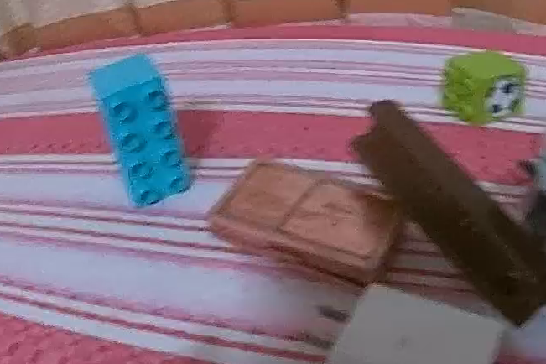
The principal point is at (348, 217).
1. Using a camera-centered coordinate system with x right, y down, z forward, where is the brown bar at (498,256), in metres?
[0.056, 0.009, 0.170]
